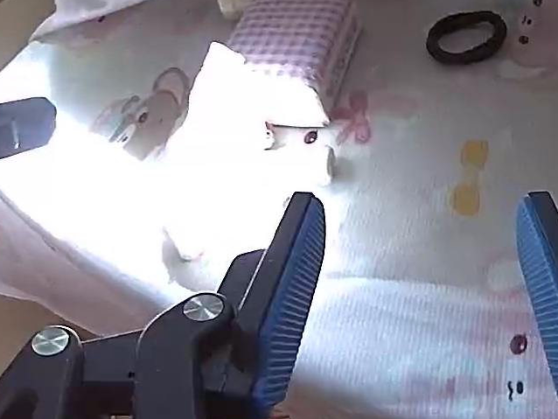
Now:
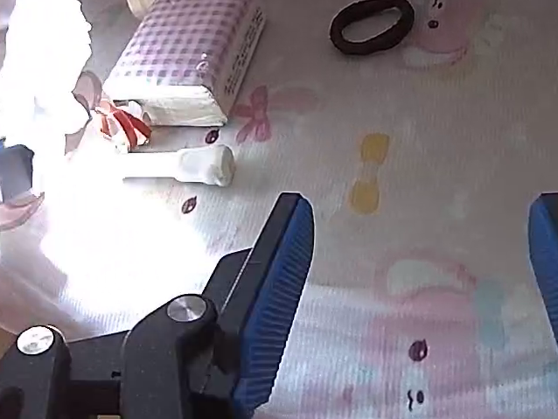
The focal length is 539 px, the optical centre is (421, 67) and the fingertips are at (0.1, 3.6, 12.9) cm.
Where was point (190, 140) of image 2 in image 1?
[288, 139]
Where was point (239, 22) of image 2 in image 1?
[340, 27]
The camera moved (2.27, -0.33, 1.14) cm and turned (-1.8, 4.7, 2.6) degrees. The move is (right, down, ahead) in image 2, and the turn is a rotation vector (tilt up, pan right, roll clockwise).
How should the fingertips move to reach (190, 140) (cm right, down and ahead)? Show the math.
In image 1: (288, 139)
Lens distortion: too large to triangulate
Depth by eye: about 20.9 cm
Right of the camera: about -9.7 cm
Down from the camera: about 3.1 cm
From the fingertips = (right, down, depth) - fingertips = (-9.7, 3.1, 20.9) - (0.1, 3.6, 12.9) = (-9.8, -0.5, 8.0) cm
Between the fingers? no
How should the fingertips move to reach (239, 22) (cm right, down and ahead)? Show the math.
In image 1: (340, 27)
Lens distortion: too large to triangulate
Depth by eye: about 22.9 cm
Right of the camera: about -8.1 cm
Down from the camera: about -2.0 cm
From the fingertips = (right, down, depth) - fingertips = (-8.1, -2.0, 22.9) - (0.1, 3.6, 12.9) = (-8.2, -5.6, 10.0) cm
Between the fingers? no
